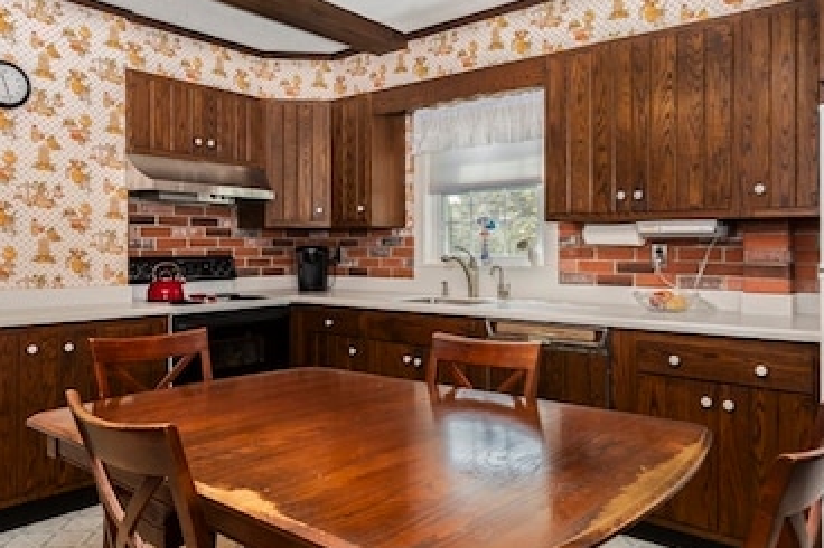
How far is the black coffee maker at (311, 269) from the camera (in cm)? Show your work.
Endpoints: (313, 244), (313, 293)
Actual size ≈ 32.6 cm
Size in pixels = 293 - 244 = 49 px
Focal length ≈ 670 px
Depth = focal length · actual size / size in pixels = 670 · 32.6 / 49 = 445.8 cm
